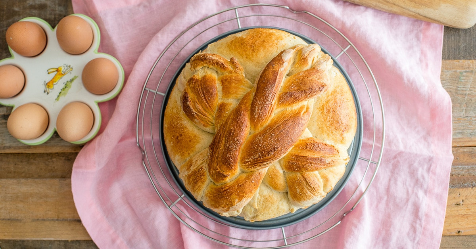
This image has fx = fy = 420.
Give me the range from the camera to the round dark baking pan at pixel column 288, row 216. Approx. 454 millimetres
As seen in the photo, which lies farther from the camera: the brown egg at pixel column 27, row 121 or the braided bread loaf at pixel column 260, row 124? The brown egg
How much distance separates the camera from the surface at column 177, row 214? Approx. 500 millimetres
Quick one: depth of the surface at column 411, row 66? Approx. 501 millimetres
